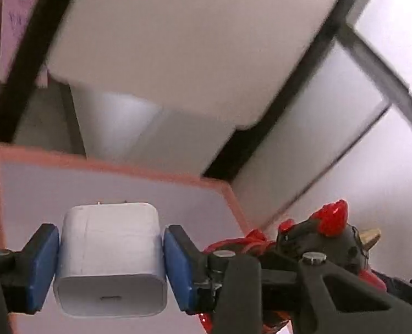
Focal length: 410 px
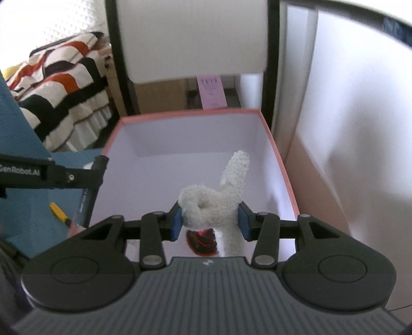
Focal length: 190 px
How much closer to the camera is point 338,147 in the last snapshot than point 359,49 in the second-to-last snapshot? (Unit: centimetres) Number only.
26.1
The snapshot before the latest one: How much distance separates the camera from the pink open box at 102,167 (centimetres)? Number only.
42.3
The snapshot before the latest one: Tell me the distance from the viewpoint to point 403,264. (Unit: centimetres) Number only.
41.4
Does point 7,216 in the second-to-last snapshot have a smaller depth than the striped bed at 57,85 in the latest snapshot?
yes
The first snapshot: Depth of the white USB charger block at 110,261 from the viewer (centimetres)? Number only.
13.0
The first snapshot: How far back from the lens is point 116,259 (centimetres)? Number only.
13.1
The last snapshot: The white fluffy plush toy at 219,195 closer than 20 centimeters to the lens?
yes
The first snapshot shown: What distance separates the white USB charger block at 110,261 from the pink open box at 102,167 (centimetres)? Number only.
30.4
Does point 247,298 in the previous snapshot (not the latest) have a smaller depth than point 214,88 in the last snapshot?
yes
